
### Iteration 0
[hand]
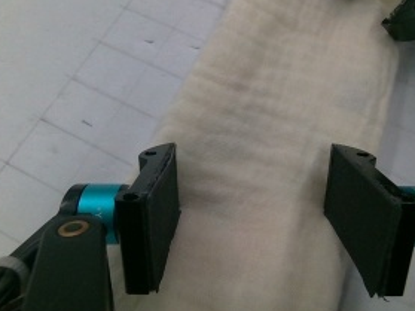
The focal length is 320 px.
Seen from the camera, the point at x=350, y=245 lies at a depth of 77 millimeters.
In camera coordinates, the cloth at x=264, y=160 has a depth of 96 millimeters.

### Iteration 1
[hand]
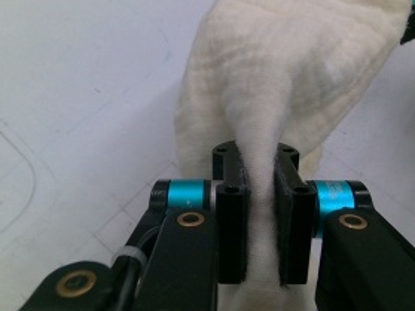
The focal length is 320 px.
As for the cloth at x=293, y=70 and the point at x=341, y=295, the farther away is the cloth at x=293, y=70.
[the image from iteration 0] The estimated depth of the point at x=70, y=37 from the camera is 135 millimeters.
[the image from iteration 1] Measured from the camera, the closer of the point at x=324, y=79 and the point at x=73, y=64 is the point at x=324, y=79.
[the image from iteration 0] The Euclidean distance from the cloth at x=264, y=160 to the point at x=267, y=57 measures 37 millimeters.
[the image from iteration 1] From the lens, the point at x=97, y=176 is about 185 millimeters away.
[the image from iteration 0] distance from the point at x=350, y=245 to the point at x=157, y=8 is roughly 120 millimeters
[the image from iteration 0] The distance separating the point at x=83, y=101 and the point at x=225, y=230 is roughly 75 millimeters.
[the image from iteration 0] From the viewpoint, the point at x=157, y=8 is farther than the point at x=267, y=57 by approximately 31 millimeters.
